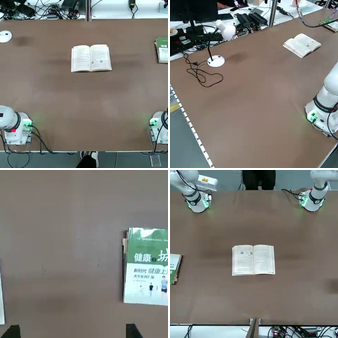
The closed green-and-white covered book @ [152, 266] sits 0.563m from the camera.
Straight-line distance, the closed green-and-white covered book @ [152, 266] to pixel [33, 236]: 0.403m.
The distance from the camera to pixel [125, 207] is 0.604m.
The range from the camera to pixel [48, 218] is 0.610m.
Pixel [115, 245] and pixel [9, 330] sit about 0.512m from each other.
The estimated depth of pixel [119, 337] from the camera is 0.606m.
